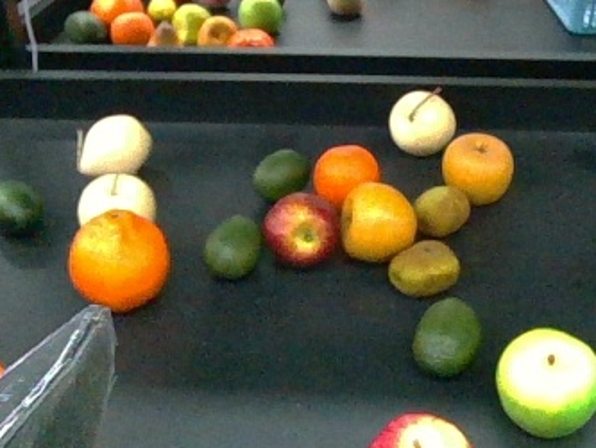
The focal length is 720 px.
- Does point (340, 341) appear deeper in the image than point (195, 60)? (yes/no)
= no
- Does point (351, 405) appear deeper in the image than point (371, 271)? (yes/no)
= no
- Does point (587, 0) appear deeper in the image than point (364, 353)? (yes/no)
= yes
